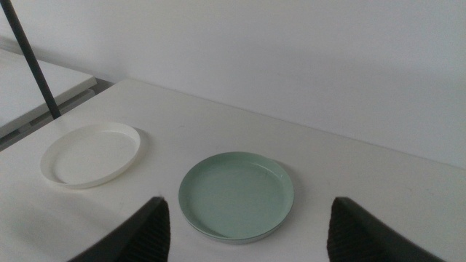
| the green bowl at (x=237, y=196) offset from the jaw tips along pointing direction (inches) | 14.3 |
